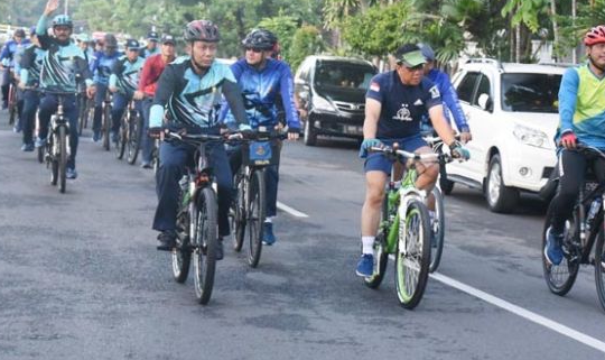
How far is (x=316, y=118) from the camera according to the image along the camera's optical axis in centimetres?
2713

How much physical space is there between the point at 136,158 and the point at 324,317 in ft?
38.5

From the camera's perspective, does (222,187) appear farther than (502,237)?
No

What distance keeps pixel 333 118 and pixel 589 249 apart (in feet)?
55.4

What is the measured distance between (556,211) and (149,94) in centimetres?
932

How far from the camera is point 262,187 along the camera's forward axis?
1117 centimetres

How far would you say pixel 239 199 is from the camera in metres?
11.9

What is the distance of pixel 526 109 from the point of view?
17044mm

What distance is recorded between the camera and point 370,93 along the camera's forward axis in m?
10.2

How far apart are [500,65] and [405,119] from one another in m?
7.55

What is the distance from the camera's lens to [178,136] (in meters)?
9.86

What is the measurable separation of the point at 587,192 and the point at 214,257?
9.14 feet

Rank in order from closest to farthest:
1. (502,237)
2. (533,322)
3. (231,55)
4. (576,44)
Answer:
(533,322), (502,237), (576,44), (231,55)

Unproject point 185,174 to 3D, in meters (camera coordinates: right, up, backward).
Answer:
(-0.82, 0.04, -10.34)

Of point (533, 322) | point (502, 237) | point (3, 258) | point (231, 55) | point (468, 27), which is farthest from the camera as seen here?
point (231, 55)

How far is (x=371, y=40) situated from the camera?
32485 millimetres

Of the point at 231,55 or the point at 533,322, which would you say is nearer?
the point at 533,322

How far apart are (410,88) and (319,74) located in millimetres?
17746

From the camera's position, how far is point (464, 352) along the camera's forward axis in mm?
8245

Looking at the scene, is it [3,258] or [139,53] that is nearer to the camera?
[3,258]

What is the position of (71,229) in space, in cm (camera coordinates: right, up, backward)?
(-207, -44, -1327)

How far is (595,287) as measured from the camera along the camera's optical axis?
11.2 m

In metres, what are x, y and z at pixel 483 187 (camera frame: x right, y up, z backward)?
(2.12, -0.09, -17.35)
